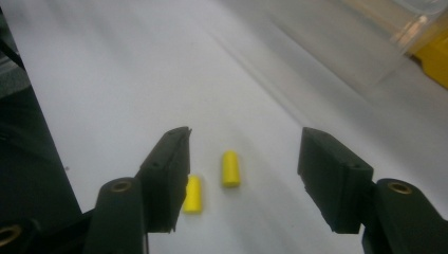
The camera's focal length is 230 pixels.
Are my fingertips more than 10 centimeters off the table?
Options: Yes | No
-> No
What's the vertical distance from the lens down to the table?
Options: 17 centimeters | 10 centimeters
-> 17 centimeters
